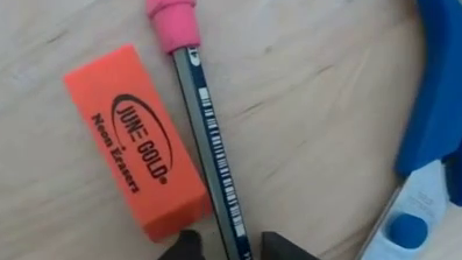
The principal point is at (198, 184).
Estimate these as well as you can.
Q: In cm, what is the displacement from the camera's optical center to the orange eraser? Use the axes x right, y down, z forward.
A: [-2.1, -2.4, 9.2]
